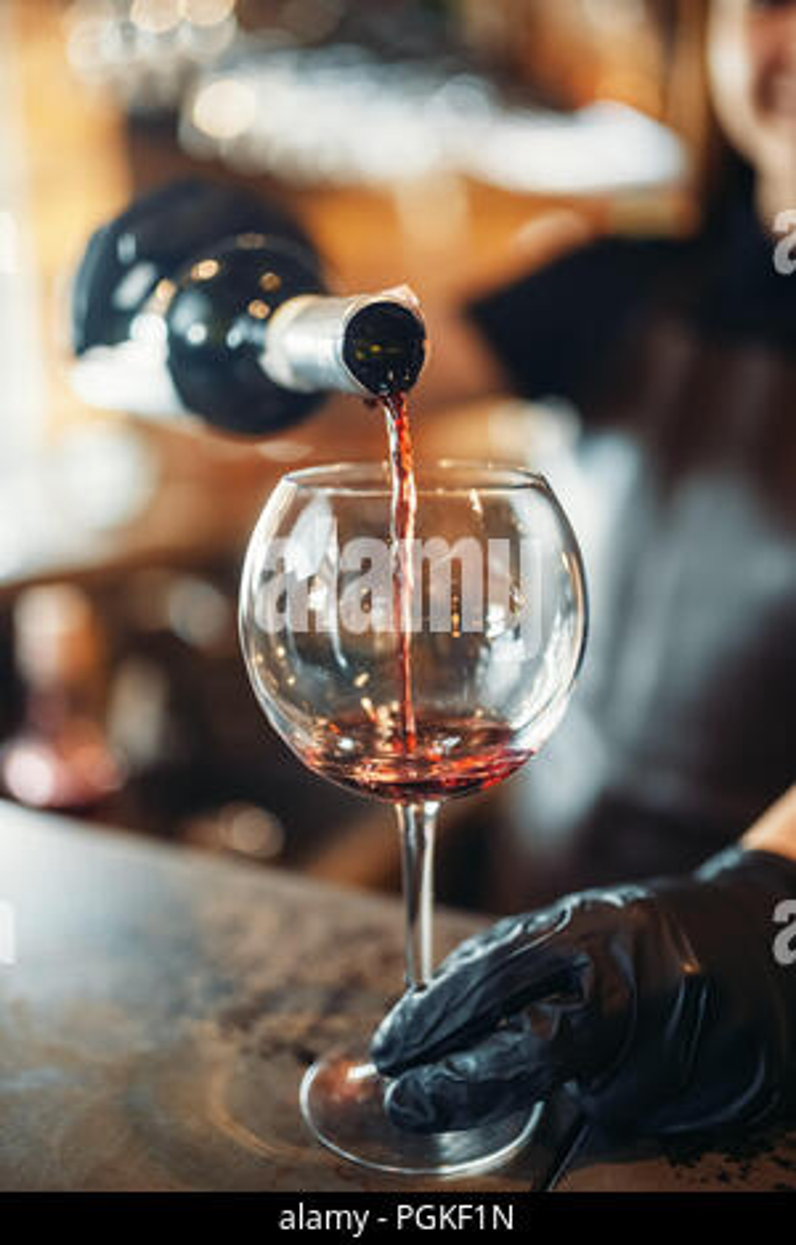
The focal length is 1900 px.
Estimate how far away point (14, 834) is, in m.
0.713
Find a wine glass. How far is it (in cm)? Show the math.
Location: (412, 696)
Endpoints: (396, 1169), (423, 468)
Apparent size = √((423 - 396)² + (1169 - 468)²) = 702 px
Actual size ≈ 20.0 cm
Depth = focal length · actual size / apparent size = 1900 · 20.0 / 702 = 54.1 cm
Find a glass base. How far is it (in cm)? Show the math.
Location: (388, 1145)
Endpoints: (301, 1097), (513, 1156)
Apparent size = √((513 - 301)² + (1156 - 1097)²) = 220 px
Actual size ≈ 6.1 cm
Depth = focal length · actual size / apparent size = 1900 · 6.1 / 220 = 52.7 cm
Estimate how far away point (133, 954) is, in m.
0.620
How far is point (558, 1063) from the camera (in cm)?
50.8
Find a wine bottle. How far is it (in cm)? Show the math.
Location: (229, 319)
Endpoints: (75, 293), (423, 354)
Apparent size = √((423 - 75)² + (354 - 293)²) = 353 px
Actual size ≈ 12.7 cm
Depth = focal length · actual size / apparent size = 1900 · 12.7 / 353 = 68.4 cm
